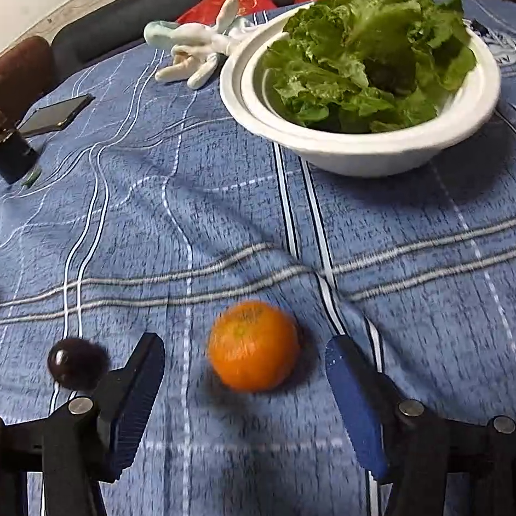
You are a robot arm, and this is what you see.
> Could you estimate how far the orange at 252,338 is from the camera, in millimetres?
111
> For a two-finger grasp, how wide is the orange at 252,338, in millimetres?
33
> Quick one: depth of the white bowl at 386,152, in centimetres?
11.5
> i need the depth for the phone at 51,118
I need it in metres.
0.417
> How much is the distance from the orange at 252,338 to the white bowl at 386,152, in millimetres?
84
